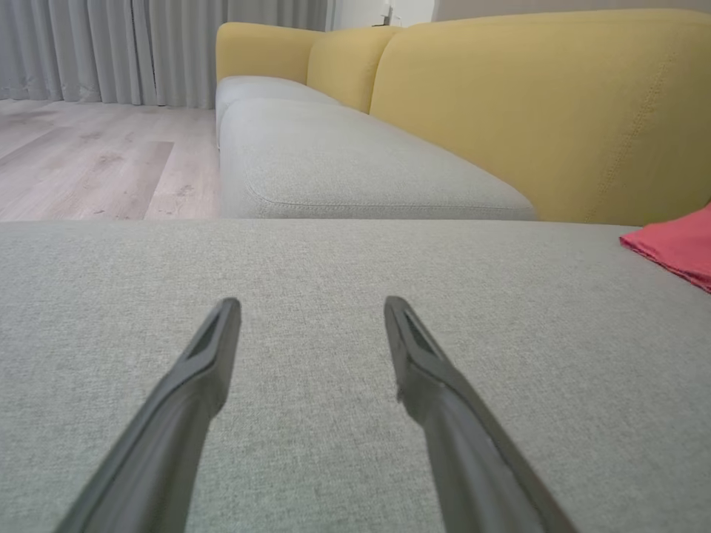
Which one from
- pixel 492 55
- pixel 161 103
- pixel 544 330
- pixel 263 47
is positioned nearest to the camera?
pixel 544 330

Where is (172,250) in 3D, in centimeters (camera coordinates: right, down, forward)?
(-14.7, -1.3, 27.5)

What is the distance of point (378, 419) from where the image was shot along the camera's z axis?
0.547ft

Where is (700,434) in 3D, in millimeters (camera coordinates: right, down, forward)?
(180, 88, 196)

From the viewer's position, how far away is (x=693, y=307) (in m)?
0.32

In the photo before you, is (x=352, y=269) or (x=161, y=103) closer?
(x=352, y=269)

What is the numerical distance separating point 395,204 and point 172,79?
3.25m

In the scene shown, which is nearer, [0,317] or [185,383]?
[185,383]

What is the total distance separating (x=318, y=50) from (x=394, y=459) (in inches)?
100.14

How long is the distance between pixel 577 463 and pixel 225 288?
21.3 centimetres

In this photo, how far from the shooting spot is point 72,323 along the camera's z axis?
184 mm

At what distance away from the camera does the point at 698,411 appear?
0.685ft

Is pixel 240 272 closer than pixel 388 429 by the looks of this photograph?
No

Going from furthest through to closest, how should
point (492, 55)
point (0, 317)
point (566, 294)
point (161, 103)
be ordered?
point (161, 103)
point (492, 55)
point (566, 294)
point (0, 317)

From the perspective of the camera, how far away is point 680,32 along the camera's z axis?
583 mm

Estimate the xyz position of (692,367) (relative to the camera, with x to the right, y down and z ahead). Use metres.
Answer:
(0.214, 0.065, 0.243)

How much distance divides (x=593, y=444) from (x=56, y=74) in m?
3.87

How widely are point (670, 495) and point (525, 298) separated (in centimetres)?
14.1

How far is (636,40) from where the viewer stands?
617mm

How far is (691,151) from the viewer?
0.66 metres

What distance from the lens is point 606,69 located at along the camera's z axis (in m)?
0.65

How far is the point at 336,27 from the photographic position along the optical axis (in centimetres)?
291.8

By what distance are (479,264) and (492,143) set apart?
66.6 cm
